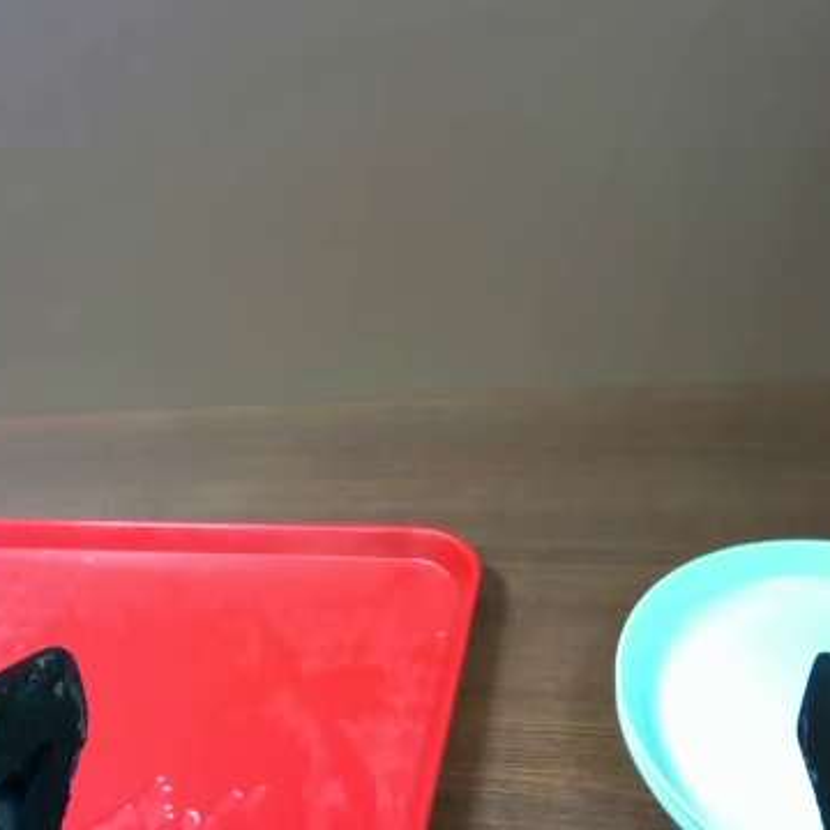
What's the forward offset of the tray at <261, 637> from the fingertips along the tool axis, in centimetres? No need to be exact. 23
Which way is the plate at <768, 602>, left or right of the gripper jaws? right
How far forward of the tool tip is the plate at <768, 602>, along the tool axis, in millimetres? 203
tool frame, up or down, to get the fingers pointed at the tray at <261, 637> down
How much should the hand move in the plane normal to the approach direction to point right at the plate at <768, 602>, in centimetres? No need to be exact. 15 right / 15 down
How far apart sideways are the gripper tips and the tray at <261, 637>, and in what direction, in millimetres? 94 left
